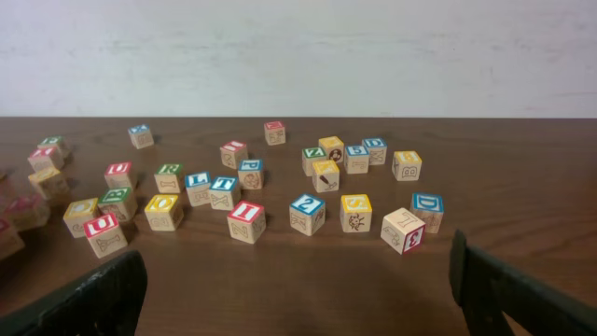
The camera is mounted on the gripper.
the yellow-topped cube at (355,209) forward distance from tips along the approach axis	20.3 centimetres.
sideways alignment to the yellow-topped cube at (355,209)	6.3 centimetres to the right.
the butterfly cube at (308,206) lateral side vs the fingertips	Right.
the butterfly cube at (308,206) along-axis offset from the jaw tips	21.0 centimetres.
